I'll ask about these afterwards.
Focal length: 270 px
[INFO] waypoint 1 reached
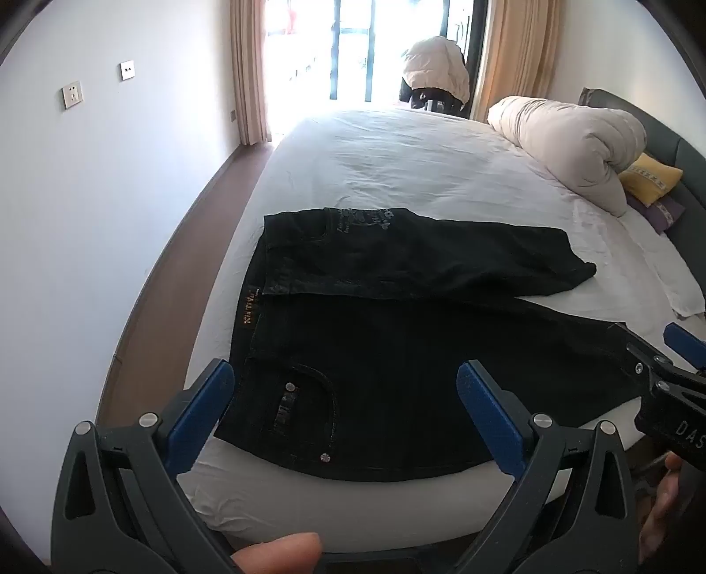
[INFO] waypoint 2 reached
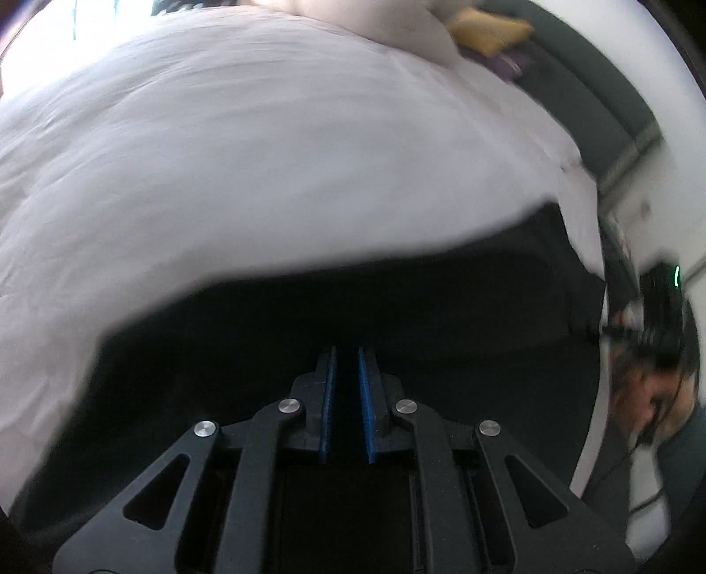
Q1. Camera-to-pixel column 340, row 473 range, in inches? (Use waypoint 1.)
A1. That's 8.7 inches.

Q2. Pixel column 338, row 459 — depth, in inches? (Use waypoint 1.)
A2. About 9.0 inches from the camera.

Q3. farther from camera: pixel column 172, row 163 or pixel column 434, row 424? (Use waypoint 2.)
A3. Farther: pixel column 172, row 163

